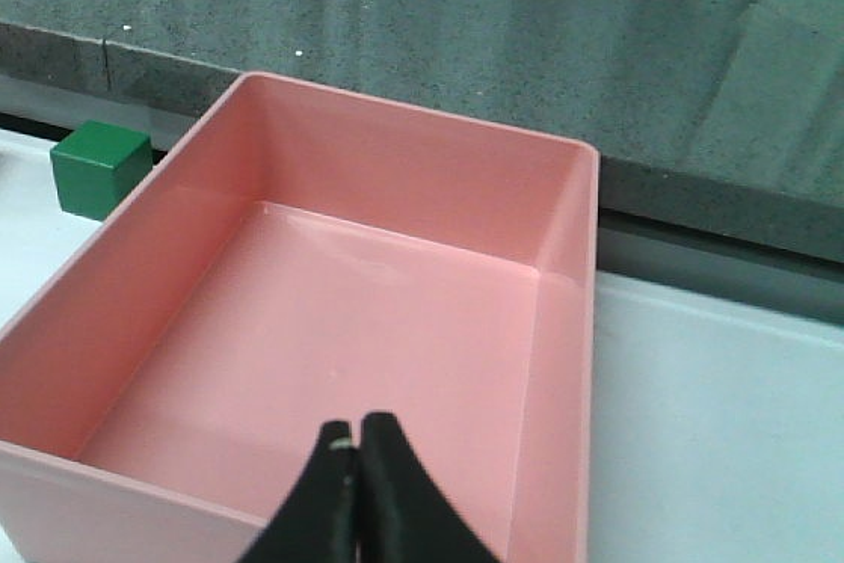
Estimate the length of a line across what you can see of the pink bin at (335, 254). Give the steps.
True size: about 25.6 cm
Edges: (0, 333), (590, 351)
Apparent size = sqrt((590 - 0)^2 + (351 - 333)^2) = 590 px
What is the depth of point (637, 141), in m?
0.511
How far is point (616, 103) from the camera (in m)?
0.553
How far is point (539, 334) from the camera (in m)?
0.462
